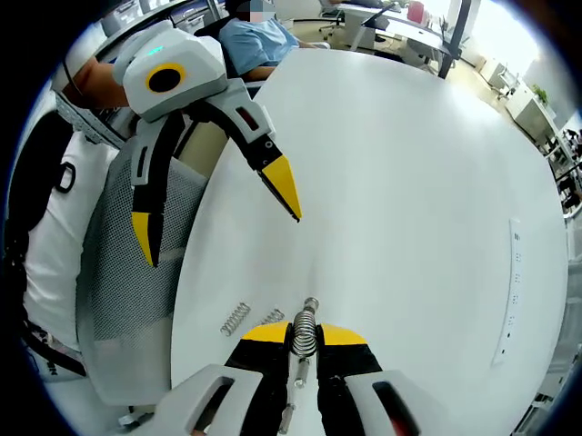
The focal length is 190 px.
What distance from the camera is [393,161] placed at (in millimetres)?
254

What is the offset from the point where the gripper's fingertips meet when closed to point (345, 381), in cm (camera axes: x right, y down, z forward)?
(1.2, -1.0, -7.4)

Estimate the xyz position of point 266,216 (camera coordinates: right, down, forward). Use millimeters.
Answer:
(-44, -22, 252)

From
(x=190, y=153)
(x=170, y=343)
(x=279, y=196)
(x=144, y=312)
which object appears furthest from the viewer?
(x=190, y=153)

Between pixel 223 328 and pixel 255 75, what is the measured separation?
833 millimetres

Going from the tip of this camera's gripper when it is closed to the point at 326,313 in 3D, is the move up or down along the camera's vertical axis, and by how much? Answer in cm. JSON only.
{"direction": "down", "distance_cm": 3.5}

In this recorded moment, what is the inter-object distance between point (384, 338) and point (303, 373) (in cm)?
11.0

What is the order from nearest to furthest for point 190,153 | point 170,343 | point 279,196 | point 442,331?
1. point 279,196
2. point 442,331
3. point 170,343
4. point 190,153

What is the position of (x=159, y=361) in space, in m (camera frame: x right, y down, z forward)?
(-0.246, 0.226, 0.212)

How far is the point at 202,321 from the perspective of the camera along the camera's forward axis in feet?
0.742

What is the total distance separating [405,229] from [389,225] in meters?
0.023

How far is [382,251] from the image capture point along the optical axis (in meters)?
0.226

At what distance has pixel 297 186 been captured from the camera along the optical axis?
25.8cm

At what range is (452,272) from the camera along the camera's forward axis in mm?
207

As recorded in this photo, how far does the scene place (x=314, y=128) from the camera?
0.281 m

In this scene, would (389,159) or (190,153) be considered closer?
(389,159)

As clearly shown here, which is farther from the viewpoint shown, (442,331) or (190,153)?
(190,153)

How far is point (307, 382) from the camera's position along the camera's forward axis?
0.194 meters

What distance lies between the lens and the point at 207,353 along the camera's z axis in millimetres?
214

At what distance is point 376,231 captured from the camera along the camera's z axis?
0.233 meters

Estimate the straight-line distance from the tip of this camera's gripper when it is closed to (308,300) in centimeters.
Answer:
8.7

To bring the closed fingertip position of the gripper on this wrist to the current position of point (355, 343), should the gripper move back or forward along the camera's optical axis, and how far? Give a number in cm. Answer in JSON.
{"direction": "back", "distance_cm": 4.9}

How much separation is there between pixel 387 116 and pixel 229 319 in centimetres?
41.4

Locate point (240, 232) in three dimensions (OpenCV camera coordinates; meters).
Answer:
(-0.080, -0.001, 0.251)

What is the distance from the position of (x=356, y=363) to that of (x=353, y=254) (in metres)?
0.174

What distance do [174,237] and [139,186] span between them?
0.561ft

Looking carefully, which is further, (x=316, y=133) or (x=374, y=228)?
(x=316, y=133)
